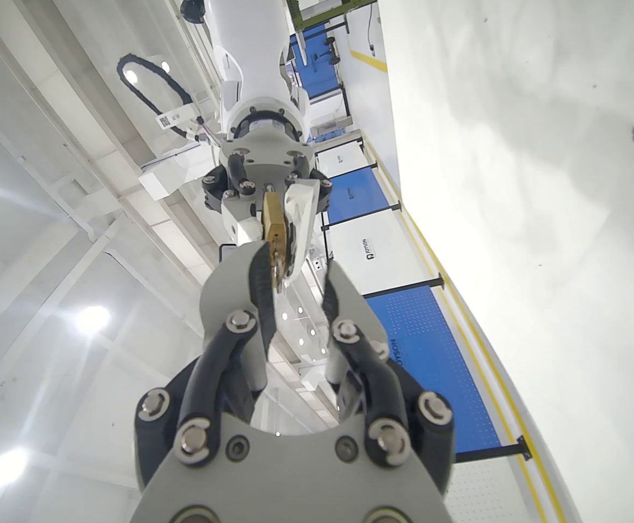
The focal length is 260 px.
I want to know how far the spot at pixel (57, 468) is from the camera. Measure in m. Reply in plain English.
I'd say 2.1 m.

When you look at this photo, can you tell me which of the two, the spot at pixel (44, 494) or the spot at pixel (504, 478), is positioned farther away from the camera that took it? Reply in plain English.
That's the spot at pixel (44, 494).

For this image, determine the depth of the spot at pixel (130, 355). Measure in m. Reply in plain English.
Close to 3.1 m.

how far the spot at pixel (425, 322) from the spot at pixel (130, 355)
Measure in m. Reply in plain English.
About 3.5 m.

